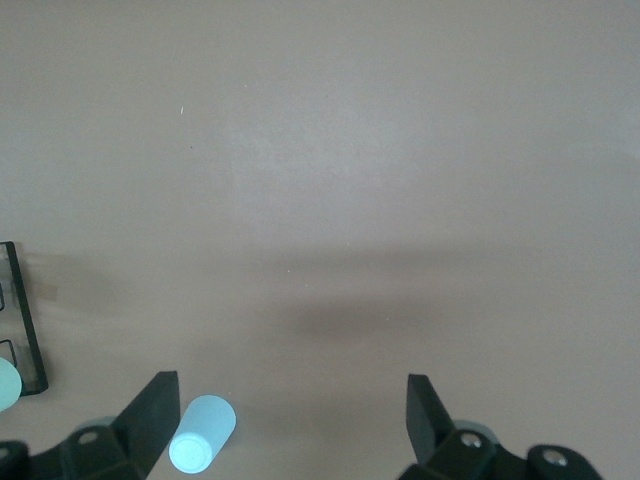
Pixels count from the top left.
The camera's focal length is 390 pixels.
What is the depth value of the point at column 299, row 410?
0.568 m
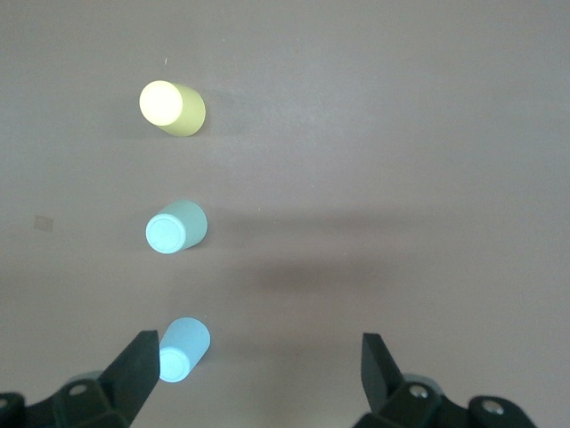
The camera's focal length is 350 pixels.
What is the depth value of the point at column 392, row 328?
0.573 m
